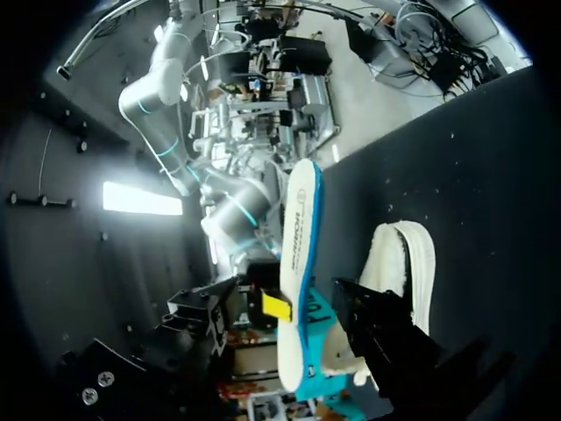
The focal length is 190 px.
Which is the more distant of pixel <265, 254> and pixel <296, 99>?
pixel <296, 99>

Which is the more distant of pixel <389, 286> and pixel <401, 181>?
pixel <401, 181>

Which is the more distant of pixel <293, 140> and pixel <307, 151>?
pixel <293, 140>

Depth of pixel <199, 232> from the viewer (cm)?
532

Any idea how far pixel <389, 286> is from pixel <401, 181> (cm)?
14

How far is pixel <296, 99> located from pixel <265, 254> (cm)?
186

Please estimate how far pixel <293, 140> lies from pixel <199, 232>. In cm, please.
403

